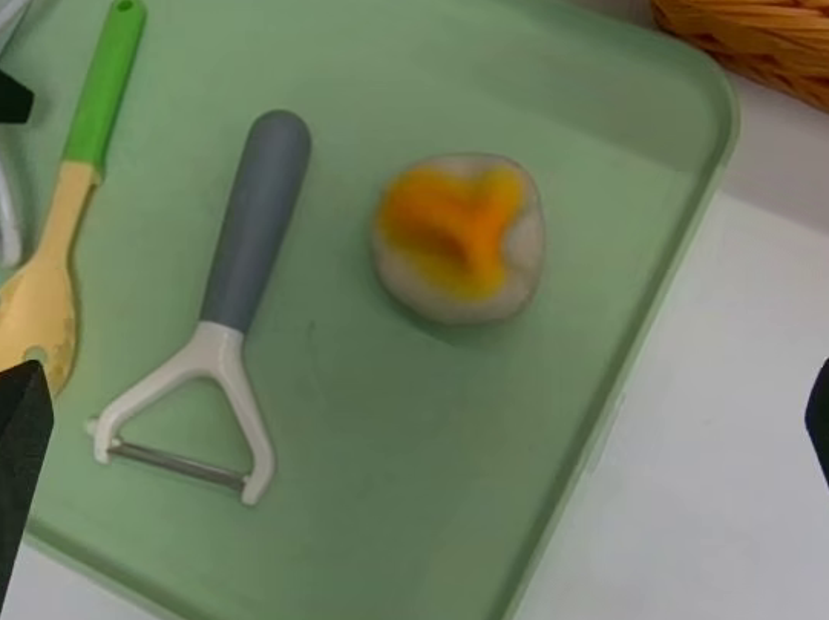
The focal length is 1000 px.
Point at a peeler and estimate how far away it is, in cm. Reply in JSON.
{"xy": [275, 163], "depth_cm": 35.9}
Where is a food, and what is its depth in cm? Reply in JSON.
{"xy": [458, 224], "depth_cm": 32.0}
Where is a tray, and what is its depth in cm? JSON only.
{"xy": [350, 584], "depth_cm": 34.1}
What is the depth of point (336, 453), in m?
0.35
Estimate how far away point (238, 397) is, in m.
0.35
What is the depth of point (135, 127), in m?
0.39
